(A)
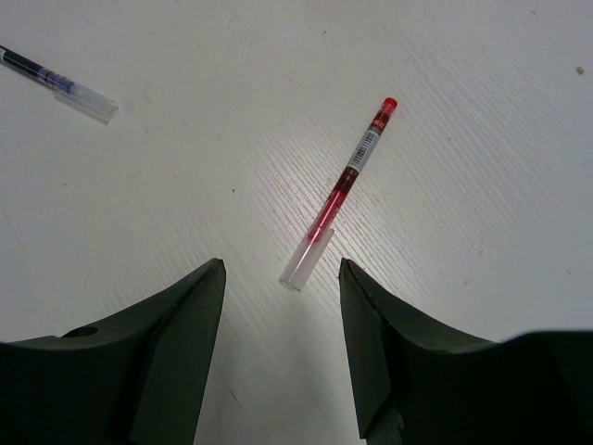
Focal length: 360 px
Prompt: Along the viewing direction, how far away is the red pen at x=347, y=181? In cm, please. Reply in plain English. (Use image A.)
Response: Approximately 23.0 cm.

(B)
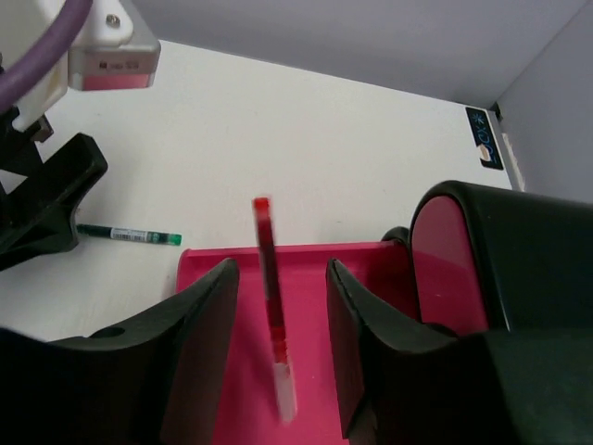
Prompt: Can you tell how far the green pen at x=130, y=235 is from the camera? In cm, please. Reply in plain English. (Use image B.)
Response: I'd say 32.1 cm.

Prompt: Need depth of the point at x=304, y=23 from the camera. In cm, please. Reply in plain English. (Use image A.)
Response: About 26.1 cm.

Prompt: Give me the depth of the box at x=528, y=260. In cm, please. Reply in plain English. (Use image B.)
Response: About 17.7 cm from the camera.

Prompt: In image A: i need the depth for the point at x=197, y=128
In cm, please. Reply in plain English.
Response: 24.3 cm or so.

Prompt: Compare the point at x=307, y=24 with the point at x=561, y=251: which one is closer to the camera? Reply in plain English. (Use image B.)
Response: Looks like the point at x=561, y=251.

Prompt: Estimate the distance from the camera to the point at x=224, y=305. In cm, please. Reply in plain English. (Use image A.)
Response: Roughly 22.1 cm from the viewpoint.

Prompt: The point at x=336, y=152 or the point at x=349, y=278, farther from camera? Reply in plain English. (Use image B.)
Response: It would be the point at x=336, y=152.

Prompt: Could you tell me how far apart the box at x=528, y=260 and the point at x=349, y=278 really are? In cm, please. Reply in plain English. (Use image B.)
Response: Around 11.2 cm.

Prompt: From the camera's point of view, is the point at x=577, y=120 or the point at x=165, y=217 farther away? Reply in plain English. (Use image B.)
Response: The point at x=577, y=120 is further.

